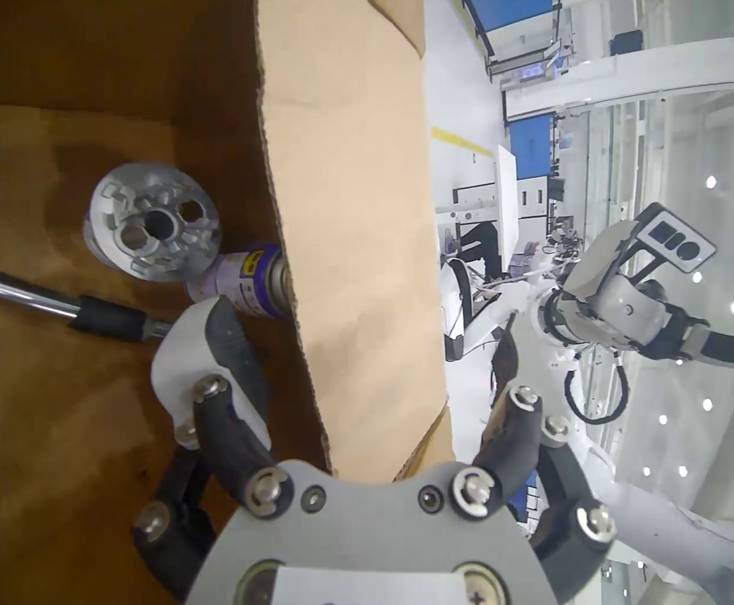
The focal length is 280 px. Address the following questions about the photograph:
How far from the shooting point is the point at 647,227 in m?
0.235

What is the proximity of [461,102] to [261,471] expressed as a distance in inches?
152.17

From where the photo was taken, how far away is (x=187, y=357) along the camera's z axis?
0.084 meters

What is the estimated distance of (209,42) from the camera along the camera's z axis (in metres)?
0.118

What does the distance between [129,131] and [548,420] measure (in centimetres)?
25.8

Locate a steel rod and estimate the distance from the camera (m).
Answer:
(74, 308), 0.139 m

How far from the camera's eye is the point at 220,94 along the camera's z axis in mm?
163

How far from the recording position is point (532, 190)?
250.1 cm

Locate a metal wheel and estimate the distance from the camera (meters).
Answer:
(150, 222), 0.135 meters

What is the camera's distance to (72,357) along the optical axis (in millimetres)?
147

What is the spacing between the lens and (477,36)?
3.428 meters

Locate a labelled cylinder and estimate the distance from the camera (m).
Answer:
(250, 277), 0.158 m

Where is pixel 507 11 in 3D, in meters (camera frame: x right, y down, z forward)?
(1.624, -3.401, 2.922)

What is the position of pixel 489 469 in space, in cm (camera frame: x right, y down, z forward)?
(2.9, 3.9, 6.4)

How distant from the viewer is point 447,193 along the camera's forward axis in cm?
265.9

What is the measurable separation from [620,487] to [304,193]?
65.3cm

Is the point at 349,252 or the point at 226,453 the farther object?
the point at 349,252

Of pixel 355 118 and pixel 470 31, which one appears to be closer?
pixel 355 118

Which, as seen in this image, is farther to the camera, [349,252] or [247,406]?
[349,252]

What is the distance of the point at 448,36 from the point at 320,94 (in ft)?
12.081
